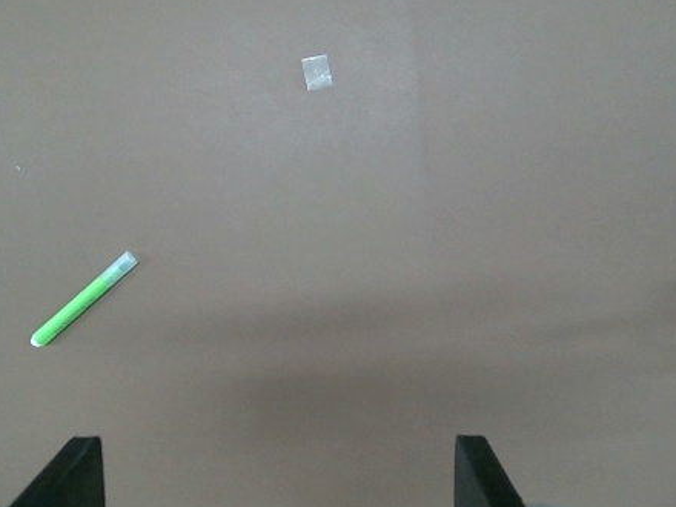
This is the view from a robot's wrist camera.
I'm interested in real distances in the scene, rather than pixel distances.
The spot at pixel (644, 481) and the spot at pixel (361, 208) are 39 centimeters apart.
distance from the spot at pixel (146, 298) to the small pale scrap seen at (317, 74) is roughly 27 centimeters
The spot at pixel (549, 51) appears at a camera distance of 55 centimeters.
